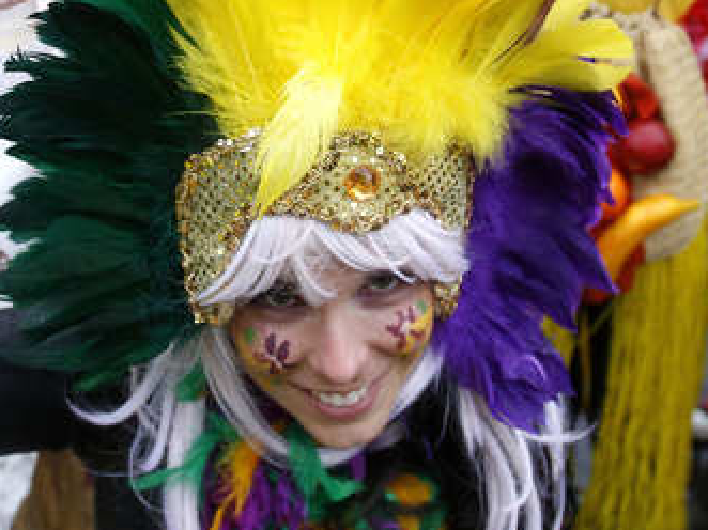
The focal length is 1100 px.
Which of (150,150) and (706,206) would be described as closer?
(150,150)

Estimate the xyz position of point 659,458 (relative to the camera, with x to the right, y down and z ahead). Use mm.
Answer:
(688, 432, 2639)

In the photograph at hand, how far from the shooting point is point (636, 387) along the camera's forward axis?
2.55 m

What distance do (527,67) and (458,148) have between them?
4.8 inches

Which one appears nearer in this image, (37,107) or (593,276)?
(37,107)

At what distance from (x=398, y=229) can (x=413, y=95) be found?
0.15m

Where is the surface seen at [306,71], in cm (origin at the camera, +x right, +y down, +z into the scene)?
(-5, -20, 114)

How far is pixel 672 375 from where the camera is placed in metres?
2.56

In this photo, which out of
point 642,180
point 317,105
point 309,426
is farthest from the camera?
point 642,180

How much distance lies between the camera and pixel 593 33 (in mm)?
1252

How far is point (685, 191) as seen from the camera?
231cm

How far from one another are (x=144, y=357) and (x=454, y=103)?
0.46 metres

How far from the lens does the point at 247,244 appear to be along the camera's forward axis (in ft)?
3.91

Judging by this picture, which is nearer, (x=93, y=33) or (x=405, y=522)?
(x=93, y=33)

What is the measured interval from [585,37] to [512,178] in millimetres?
207

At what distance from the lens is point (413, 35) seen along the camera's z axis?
1.19m

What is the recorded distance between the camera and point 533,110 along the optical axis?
4.35ft

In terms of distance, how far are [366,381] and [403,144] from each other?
29 cm

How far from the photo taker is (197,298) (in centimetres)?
124

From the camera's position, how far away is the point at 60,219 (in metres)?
1.20

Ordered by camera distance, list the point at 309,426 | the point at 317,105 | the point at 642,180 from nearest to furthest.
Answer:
the point at 317,105
the point at 309,426
the point at 642,180

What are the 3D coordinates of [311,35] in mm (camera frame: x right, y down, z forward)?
(-46, -249, 1176)

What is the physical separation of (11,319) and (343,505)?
497mm
